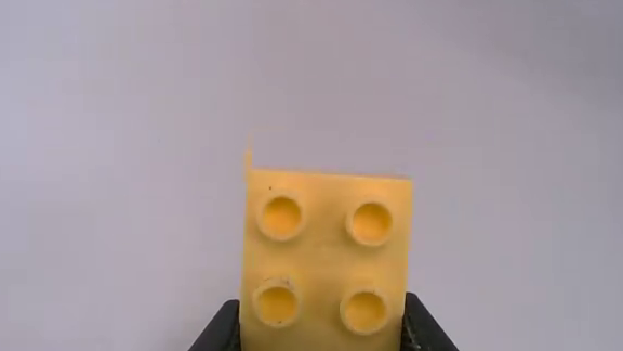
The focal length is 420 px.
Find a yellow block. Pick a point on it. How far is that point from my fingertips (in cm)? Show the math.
Where the fingertips would meet: pixel (315, 322), depth ~ 9.5 cm
Yellow block: pixel (327, 235), depth ~ 7.7 cm
Ahead = object depth - fingertip depth = 7.7 - 9.5 = -1.8 cm
Right of the fingertips ~ 0.2 cm
Down from the fingertips ~ -2.2 cm
Total distance = sqrt(ahead**2 + right**2 + down**2) = sqrt((-1.8)**2 + 0.2**2 + (-2.2)**2) = 2.8 cm
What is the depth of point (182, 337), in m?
0.200
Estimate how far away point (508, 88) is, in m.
0.287
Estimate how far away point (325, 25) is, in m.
0.301
